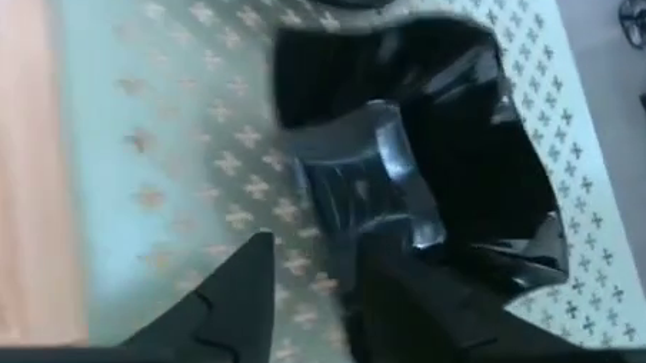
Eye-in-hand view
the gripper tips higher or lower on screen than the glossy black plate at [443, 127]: lower
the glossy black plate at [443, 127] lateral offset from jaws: 3cm right
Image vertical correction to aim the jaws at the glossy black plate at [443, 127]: up
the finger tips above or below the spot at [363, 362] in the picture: above
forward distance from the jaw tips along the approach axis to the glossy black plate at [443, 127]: 2cm
